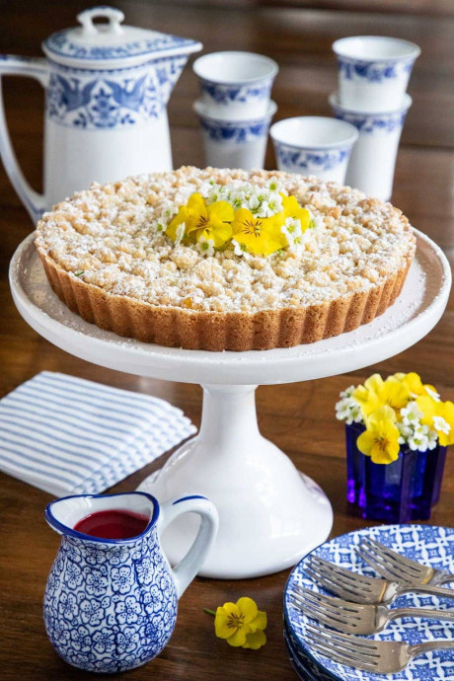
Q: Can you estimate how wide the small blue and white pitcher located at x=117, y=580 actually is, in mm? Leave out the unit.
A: 106
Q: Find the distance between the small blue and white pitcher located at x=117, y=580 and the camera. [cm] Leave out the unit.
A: 85.6
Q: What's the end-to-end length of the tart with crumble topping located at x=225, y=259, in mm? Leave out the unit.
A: 224
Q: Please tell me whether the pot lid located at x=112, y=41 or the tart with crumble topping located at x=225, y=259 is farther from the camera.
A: pot lid
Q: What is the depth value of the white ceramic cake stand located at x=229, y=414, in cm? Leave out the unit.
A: 97.9
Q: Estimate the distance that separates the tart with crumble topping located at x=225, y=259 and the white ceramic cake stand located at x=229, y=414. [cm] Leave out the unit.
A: 11.1
